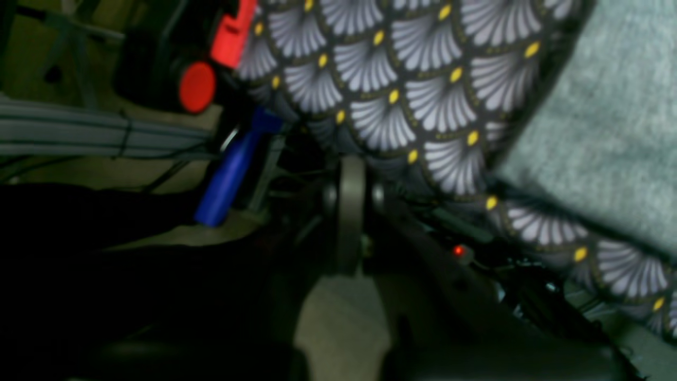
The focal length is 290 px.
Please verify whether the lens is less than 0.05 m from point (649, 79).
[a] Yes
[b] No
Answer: [b] No
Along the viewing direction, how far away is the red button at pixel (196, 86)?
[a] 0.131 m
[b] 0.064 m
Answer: [a] 0.131 m
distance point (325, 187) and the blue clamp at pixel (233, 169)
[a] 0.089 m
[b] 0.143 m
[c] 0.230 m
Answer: [b] 0.143 m
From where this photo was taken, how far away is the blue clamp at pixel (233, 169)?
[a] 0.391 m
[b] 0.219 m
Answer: [b] 0.219 m
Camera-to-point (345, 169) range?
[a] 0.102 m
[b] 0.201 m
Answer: [a] 0.102 m
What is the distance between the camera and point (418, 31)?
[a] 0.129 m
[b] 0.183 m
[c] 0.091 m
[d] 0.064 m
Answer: [a] 0.129 m
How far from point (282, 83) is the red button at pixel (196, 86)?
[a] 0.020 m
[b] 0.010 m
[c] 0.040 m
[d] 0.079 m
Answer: [c] 0.040 m
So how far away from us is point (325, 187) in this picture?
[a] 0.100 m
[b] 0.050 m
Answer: [a] 0.100 m
